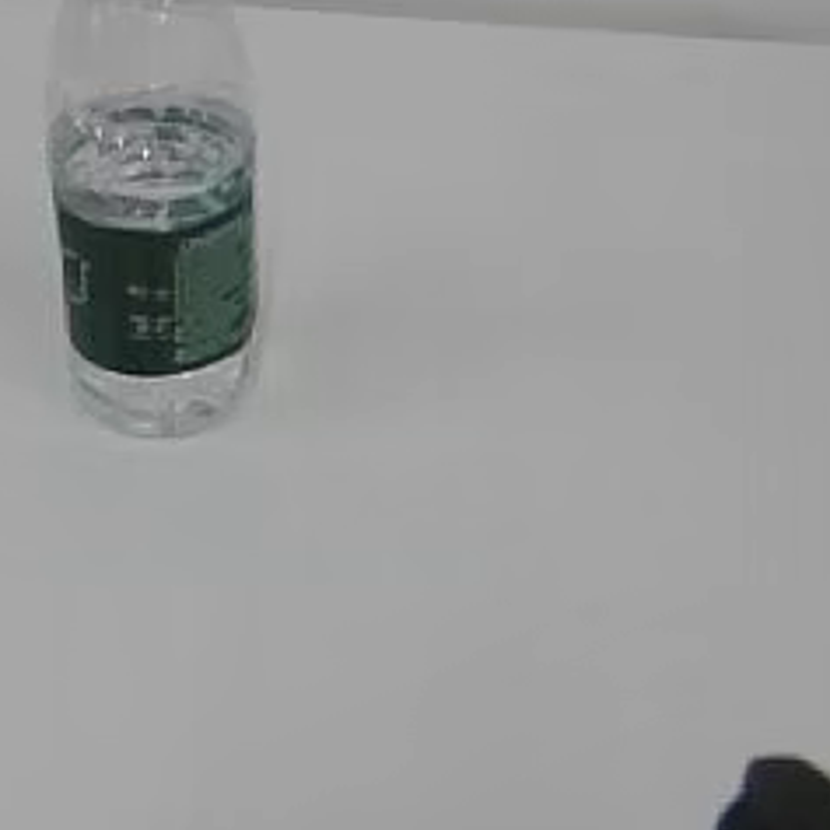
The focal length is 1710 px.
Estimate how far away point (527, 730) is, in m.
0.455
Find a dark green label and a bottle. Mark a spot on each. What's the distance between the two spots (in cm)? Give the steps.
Dark green label: pixel (152, 278), depth ≈ 49.3 cm
Bottle: pixel (152, 155), depth ≈ 47.5 cm
Gap across the image ≈ 3.2 cm
Depth gap = 49.3 - 47.5 = 1.8 cm
Distance = sqrt(gap across the image^2 + depth gap^2) = sqrt(3.2^2 + 1.8^2) = 3.7 cm
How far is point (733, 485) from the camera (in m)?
0.526
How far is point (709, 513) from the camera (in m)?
0.517
